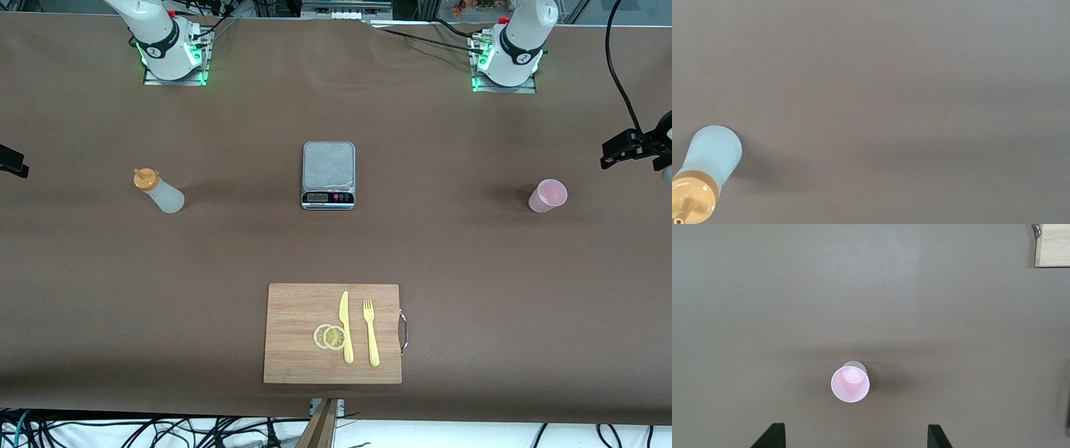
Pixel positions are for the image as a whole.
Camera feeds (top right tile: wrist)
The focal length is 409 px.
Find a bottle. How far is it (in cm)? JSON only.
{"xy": [703, 174], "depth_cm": 42.2}
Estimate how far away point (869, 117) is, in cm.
56.0
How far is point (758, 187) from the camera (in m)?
0.579
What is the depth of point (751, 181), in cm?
57.7
